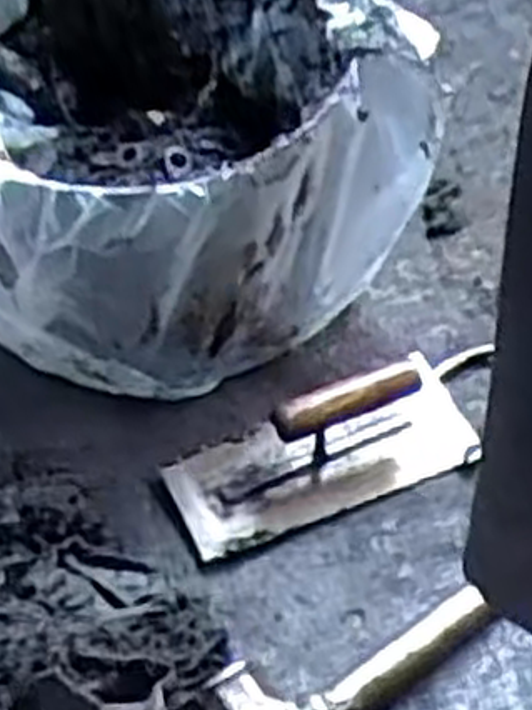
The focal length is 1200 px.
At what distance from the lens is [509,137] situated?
3.157 ft

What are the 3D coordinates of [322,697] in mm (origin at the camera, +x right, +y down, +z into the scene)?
(30, 185, 635)

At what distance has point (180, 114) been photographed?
0.841m

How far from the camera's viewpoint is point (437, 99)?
73.7 cm

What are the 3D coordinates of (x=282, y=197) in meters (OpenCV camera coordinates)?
(0.010, -0.091, 0.710)

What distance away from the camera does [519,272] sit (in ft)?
1.455

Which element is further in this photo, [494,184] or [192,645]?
[494,184]

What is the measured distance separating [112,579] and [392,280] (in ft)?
1.024

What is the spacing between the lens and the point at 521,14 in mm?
1051

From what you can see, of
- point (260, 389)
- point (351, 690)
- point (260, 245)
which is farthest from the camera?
point (260, 389)

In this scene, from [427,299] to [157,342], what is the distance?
0.711 feet

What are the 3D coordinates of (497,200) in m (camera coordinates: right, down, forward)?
(0.174, -0.115, 0.903)

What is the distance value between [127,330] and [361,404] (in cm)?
14.8

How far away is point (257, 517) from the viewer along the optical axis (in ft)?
2.418

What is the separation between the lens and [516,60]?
1019mm

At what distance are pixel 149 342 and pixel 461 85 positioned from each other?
1.344 ft

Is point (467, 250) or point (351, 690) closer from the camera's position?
point (351, 690)

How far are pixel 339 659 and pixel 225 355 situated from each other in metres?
0.219

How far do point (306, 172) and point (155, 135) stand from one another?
165mm

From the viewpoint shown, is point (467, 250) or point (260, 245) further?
point (467, 250)

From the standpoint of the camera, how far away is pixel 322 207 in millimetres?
752

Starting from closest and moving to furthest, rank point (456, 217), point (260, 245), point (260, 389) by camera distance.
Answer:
point (260, 245) < point (260, 389) < point (456, 217)

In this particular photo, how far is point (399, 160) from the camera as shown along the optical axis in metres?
0.772
